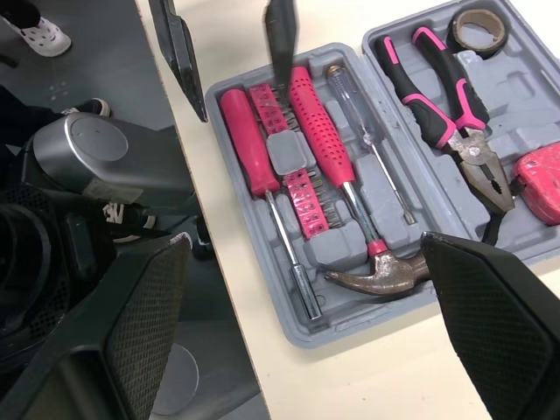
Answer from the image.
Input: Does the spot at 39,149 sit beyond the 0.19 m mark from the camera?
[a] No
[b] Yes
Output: b
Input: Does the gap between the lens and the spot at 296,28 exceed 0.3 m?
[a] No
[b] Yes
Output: a
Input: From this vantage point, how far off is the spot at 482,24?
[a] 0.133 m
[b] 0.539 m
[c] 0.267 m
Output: c
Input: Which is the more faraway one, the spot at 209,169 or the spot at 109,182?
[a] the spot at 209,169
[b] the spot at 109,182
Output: b
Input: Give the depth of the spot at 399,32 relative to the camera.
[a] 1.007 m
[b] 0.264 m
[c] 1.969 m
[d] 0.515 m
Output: b
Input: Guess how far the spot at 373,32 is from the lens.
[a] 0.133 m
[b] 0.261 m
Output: b
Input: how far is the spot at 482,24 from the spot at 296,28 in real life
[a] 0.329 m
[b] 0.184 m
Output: b
